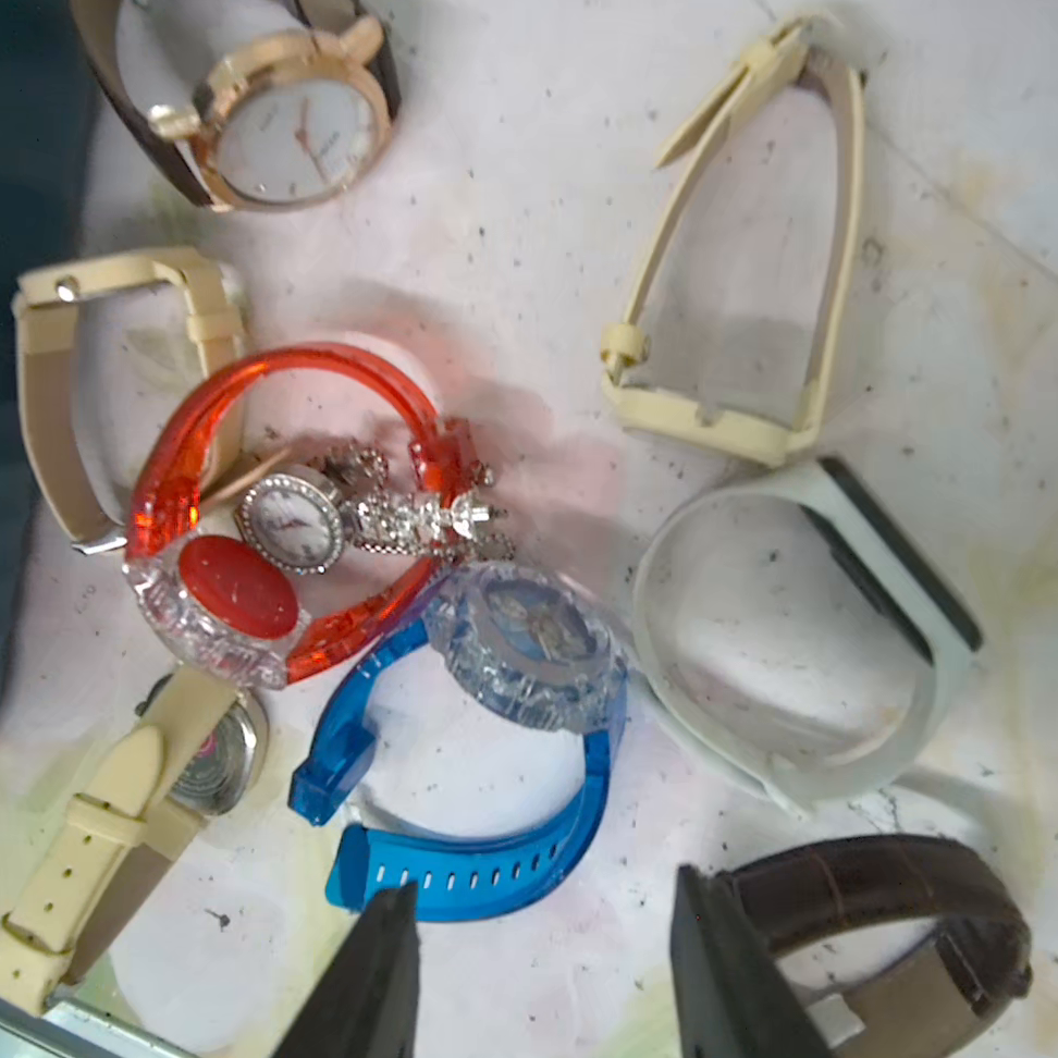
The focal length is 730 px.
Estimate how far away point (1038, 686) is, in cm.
15.4
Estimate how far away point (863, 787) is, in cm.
15.0
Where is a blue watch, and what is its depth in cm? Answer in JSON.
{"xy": [523, 638], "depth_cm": 14.6}
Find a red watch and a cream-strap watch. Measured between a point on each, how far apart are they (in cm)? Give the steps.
Red watch: at (168, 511), depth ≈ 16.0 cm
Cream-strap watch: at (784, 62), depth ≈ 13.5 cm
Difference in the image plane ≈ 14.8 cm
Depth difference = 16.0 - 13.5 = 2.5 cm
Distance = √(difference in the image plane² + depth difference²) = √(14.8² + 2.5²) = 15.0 cm
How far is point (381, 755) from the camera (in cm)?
19.0
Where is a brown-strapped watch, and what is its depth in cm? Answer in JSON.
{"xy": [283, 125], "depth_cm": 14.4}
